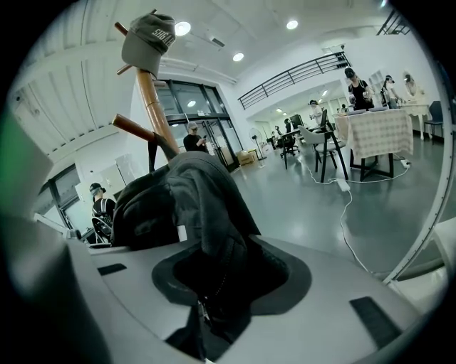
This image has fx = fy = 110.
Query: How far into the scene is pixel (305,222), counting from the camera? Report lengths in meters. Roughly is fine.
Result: ~0.83 m
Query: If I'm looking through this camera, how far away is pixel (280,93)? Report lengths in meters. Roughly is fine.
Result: ~3.68 m
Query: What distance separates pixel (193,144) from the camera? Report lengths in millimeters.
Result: ~1958 mm
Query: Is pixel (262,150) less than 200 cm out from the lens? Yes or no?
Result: No
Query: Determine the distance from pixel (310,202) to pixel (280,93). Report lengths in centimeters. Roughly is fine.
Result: ~506 cm
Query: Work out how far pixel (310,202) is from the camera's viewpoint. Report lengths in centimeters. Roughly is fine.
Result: ~103 cm
